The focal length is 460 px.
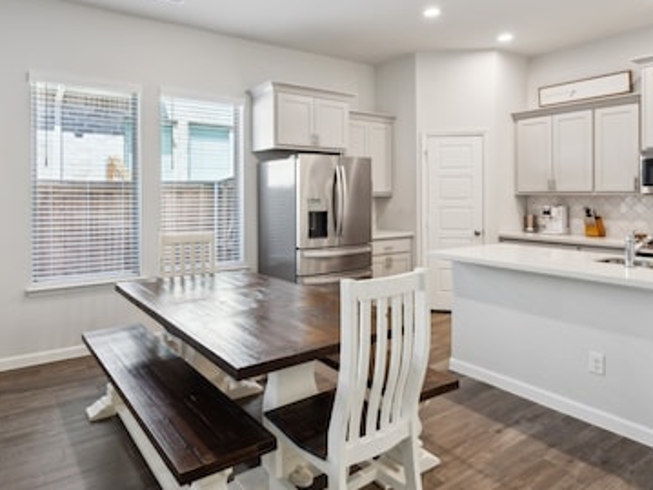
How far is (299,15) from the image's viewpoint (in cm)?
394

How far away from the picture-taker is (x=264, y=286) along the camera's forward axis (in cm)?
303

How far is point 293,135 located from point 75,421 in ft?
9.70

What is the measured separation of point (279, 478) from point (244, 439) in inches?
14.0

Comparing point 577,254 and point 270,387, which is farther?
point 577,254

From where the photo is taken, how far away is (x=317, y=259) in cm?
449

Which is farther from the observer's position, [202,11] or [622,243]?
[622,243]

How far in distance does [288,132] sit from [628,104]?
10.7ft

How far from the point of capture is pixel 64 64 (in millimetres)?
3533

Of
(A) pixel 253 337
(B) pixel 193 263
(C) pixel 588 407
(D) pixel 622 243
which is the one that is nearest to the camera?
(A) pixel 253 337

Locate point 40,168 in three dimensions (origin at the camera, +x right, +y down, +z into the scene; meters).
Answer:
(-2.32, -0.63, 3.56)

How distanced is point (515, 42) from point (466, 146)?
47.2 inches

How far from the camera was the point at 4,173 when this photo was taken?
339 cm

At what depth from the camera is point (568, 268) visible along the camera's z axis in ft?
9.15

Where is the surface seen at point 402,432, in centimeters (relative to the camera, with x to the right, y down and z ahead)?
(29, 72, 193)

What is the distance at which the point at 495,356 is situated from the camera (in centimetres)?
342

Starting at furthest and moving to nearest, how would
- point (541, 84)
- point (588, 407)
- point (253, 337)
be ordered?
point (541, 84) > point (588, 407) > point (253, 337)

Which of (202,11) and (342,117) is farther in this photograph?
(342,117)

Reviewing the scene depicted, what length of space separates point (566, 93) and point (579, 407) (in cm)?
353

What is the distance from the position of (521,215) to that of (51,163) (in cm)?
492

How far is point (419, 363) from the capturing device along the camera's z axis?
188 centimetres

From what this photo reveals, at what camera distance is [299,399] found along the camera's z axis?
84.9 inches

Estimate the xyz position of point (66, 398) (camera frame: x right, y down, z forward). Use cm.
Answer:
(-174, 100, 311)
